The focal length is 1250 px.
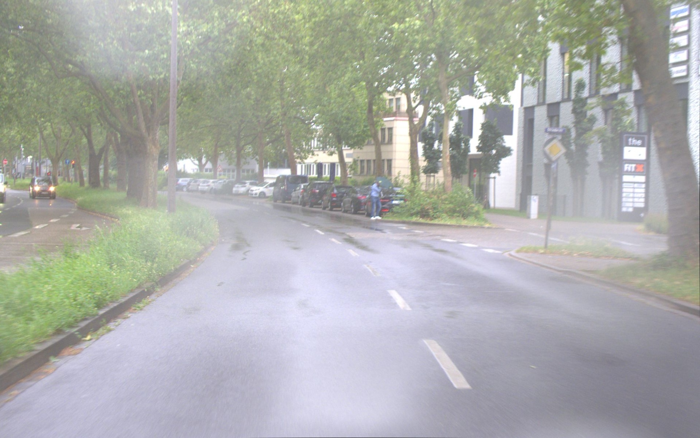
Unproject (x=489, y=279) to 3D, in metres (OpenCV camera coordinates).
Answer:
(2.26, 1.03, 19.87)

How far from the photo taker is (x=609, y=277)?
20887 mm

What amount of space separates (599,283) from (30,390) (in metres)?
11.8

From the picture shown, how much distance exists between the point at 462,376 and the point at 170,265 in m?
9.80

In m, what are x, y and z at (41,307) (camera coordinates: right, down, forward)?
(-2.87, 0.87, 11.71)

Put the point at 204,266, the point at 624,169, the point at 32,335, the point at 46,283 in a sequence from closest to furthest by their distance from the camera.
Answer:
the point at 32,335, the point at 46,283, the point at 204,266, the point at 624,169

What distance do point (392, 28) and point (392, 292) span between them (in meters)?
39.8

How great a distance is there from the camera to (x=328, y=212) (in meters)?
75.8

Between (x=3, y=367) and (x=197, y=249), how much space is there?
49.4ft

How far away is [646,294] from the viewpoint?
706 inches

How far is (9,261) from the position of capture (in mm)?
14082

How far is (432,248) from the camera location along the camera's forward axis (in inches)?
1140

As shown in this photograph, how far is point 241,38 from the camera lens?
197 feet

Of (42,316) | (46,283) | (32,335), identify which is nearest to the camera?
(32,335)

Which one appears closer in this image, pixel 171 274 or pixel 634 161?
pixel 171 274

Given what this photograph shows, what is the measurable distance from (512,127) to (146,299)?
193 ft

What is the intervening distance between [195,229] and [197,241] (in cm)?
441

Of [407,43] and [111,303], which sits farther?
[407,43]

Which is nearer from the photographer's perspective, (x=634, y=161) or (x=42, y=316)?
(x=42, y=316)

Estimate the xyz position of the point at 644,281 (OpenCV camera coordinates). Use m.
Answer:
(4.57, 1.03, 19.25)

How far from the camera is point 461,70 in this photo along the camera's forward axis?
2107 inches

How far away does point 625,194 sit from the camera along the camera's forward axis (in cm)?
5579

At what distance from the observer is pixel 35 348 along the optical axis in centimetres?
1003
